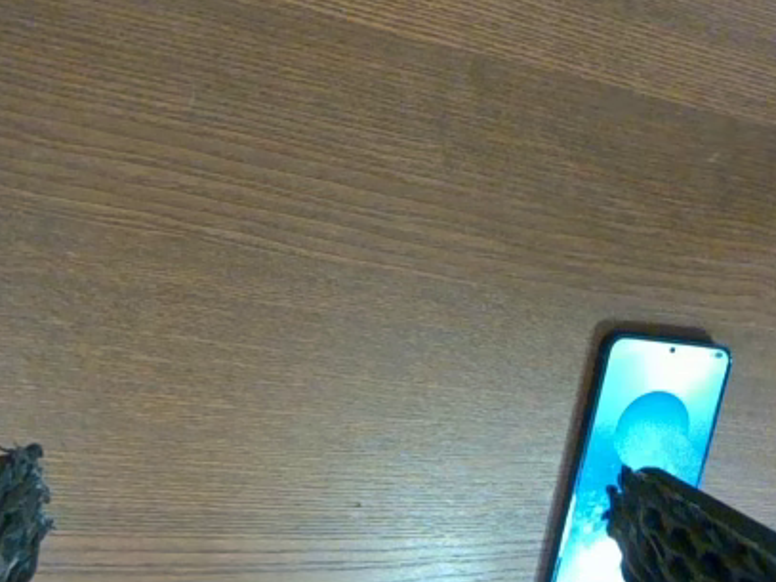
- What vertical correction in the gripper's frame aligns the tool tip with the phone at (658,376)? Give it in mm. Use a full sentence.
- The up/down move of the end effector in its own frame that lines it up with the phone at (658,376) is 116 millimetres down.
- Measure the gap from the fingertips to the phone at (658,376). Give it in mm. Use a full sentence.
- The phone at (658,376) sits 281 millimetres from the gripper's fingertips.
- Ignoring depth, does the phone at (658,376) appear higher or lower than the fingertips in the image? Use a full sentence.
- In the image, the phone at (658,376) appears higher than the fingertips.
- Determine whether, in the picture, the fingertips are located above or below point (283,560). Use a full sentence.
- The fingertips appear above point (283,560) in the picture.
